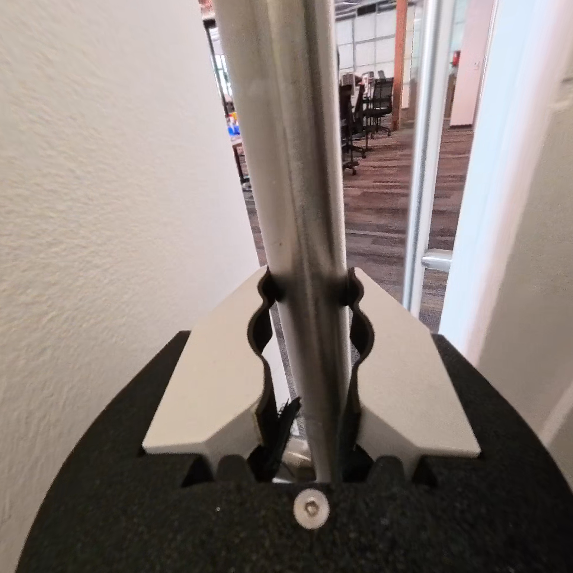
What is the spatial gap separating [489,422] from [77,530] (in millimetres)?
82

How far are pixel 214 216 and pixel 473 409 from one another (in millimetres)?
238

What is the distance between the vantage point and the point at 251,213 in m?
3.66

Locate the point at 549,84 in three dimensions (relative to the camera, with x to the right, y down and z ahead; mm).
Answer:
(99, -76, 109)

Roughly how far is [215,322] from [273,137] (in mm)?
58

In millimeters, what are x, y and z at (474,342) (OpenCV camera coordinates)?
(119, 35, 180)

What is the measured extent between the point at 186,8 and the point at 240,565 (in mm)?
308

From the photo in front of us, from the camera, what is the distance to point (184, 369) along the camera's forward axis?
8.1 centimetres

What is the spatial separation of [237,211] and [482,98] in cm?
21.1

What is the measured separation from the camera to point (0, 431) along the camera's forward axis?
0.13 metres

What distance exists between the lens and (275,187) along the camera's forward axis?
8.9cm

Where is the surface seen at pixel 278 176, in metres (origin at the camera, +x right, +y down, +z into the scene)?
(-0.002, -0.031, 0.088)

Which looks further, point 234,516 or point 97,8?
point 97,8

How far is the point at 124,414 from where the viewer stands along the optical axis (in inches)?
2.76

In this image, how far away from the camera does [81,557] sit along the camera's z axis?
0.05m

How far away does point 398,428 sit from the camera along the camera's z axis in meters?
0.06

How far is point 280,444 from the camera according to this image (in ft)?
0.38

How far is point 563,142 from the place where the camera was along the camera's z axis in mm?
111
